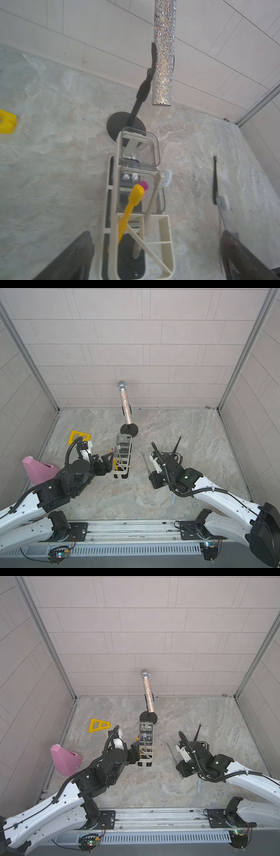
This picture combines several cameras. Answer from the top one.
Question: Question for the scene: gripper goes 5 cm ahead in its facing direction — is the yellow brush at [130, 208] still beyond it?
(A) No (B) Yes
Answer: B

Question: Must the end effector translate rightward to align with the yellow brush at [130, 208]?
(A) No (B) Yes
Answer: A

